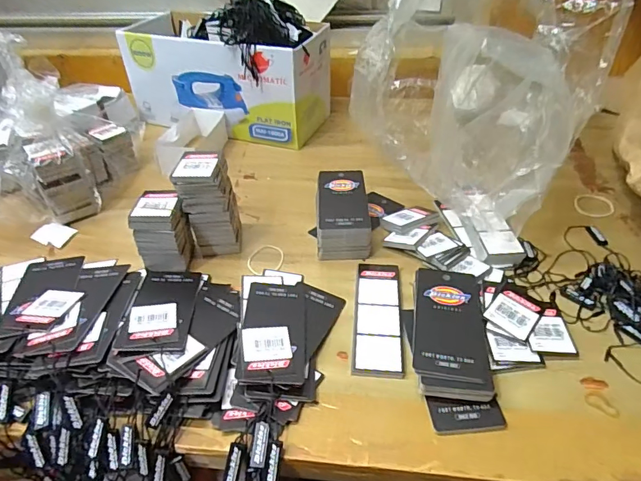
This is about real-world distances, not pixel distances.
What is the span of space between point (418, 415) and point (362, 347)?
67mm

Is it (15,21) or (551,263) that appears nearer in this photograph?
(551,263)

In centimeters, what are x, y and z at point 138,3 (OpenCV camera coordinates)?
(-32.2, -42.0, 79.1)

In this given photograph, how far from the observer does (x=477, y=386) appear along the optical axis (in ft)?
1.03

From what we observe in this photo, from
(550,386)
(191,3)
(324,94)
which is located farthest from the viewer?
(191,3)

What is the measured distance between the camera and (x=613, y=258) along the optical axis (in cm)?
42.7

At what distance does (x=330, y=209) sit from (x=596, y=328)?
0.832 feet

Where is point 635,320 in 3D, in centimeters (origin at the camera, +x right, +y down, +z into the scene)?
(25.4, 6.4, 36.4)

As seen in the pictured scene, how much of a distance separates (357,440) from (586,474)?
0.14m

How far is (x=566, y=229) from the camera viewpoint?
470mm

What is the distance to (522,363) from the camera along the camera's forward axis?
0.34 meters

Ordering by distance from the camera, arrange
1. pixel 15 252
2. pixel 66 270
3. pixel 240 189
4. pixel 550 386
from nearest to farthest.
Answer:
pixel 550 386 < pixel 66 270 < pixel 15 252 < pixel 240 189

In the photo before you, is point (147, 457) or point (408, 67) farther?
point (408, 67)

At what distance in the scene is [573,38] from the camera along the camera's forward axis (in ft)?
1.28

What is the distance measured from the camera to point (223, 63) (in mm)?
579

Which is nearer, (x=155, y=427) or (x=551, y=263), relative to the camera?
(x=155, y=427)

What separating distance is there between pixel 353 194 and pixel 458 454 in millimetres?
267

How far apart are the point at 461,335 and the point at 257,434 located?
165 mm

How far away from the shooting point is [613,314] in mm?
375

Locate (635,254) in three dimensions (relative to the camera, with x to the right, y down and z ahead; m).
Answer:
(0.302, 0.013, 0.433)

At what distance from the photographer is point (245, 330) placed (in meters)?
0.35

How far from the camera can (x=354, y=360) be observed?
346 mm

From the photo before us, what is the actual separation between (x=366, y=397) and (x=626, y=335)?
0.711ft
